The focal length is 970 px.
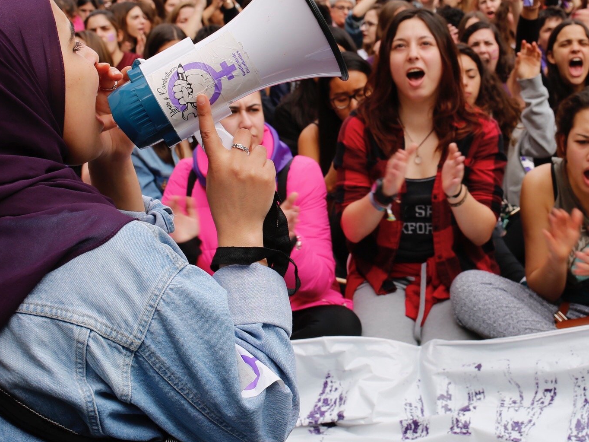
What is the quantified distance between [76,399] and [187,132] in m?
0.78

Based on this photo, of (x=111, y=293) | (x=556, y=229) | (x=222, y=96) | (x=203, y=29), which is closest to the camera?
(x=111, y=293)

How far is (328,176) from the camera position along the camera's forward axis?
15.6ft

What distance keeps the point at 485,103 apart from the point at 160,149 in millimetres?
1779

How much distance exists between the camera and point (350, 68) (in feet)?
16.9

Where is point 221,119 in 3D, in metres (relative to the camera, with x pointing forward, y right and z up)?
(2.19, -0.16, 0.23)

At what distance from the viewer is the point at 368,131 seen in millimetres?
4176

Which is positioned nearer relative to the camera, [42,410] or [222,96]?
[42,410]

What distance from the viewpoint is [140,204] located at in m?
2.09

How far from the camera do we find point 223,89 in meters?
2.09

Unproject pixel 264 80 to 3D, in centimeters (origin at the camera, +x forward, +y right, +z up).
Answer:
(218, -7, 32)

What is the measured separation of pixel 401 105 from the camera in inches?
166

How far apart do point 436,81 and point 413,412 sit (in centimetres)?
139

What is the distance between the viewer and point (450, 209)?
3995mm

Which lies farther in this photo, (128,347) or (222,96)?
(222,96)

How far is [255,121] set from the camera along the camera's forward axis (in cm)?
380

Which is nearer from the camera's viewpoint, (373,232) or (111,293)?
(111,293)

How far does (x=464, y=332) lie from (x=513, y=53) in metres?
3.21

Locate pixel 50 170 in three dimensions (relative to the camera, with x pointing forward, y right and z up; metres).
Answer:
(1.48, -0.36, 0.08)

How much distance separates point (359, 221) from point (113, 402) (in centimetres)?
260

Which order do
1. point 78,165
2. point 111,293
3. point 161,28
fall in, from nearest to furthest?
point 111,293 → point 78,165 → point 161,28

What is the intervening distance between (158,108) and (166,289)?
0.67m

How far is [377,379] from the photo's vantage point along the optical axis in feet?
12.3
